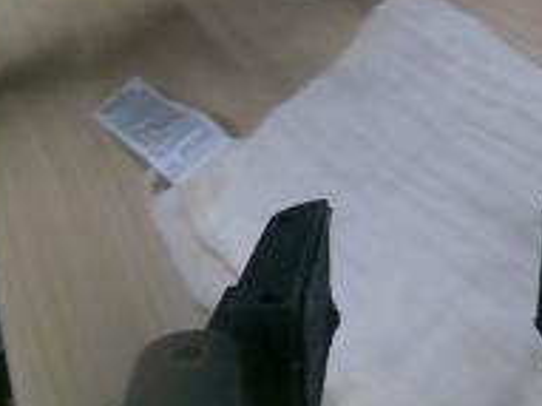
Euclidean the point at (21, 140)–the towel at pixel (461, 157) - 23 centimeters
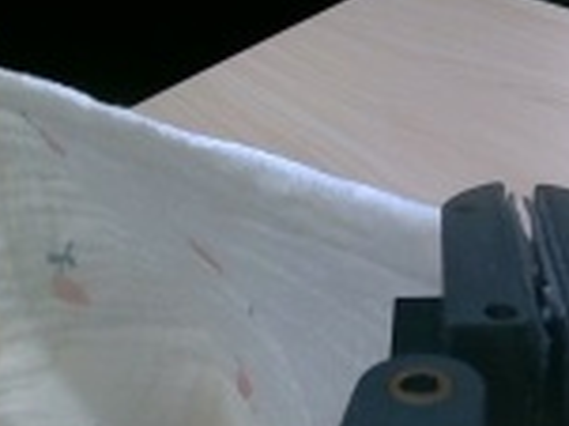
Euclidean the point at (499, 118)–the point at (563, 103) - 4 centimeters
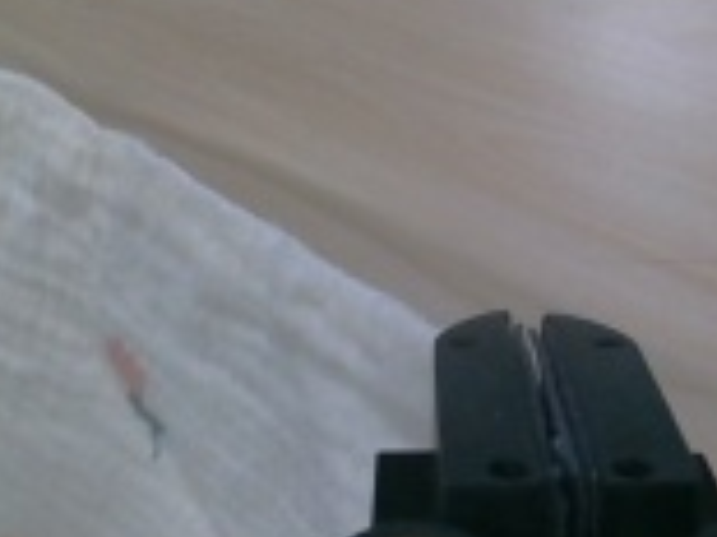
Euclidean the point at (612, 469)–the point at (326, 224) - 23 centimeters
